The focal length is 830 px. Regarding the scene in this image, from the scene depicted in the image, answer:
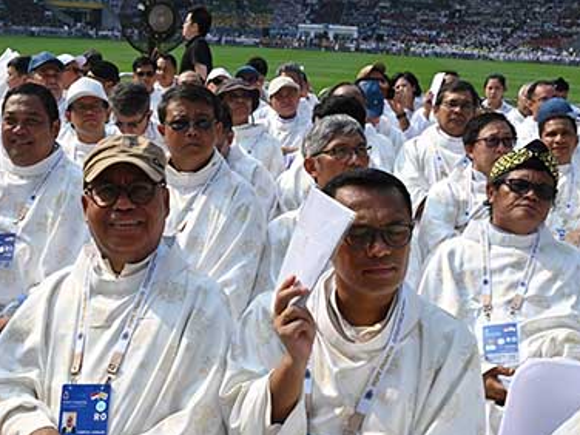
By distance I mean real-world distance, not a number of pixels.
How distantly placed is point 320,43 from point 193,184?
46292 mm

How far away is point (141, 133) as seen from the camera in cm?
654

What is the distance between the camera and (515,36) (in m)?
55.5

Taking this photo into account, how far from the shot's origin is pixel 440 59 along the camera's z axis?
4629 centimetres

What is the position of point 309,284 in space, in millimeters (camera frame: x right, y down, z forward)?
(49, 192, 2416)

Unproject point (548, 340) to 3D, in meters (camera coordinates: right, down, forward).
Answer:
(1.20, 0.58, 4.18)

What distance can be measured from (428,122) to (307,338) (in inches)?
378

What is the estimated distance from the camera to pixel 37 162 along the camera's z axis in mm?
5068

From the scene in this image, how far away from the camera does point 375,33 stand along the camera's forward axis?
56.5m

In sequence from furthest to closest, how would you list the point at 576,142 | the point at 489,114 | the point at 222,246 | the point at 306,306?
the point at 576,142 > the point at 489,114 > the point at 222,246 > the point at 306,306

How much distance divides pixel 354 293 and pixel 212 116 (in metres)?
2.57

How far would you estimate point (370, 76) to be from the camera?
10.8 meters

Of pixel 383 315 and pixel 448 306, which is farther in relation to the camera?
pixel 448 306

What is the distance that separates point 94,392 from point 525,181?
2422 mm

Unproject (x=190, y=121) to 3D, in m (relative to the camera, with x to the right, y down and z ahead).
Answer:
(-0.61, -0.59, 5.04)

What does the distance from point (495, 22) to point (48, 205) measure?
55.9 meters

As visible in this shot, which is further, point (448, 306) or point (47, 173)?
point (47, 173)

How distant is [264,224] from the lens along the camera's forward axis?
5.25m

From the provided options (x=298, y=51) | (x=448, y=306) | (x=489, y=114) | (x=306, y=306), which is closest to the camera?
(x=306, y=306)

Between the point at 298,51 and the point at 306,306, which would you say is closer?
the point at 306,306

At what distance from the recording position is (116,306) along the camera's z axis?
2.95 meters

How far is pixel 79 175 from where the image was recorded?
5.15m

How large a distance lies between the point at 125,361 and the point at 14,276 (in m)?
2.27
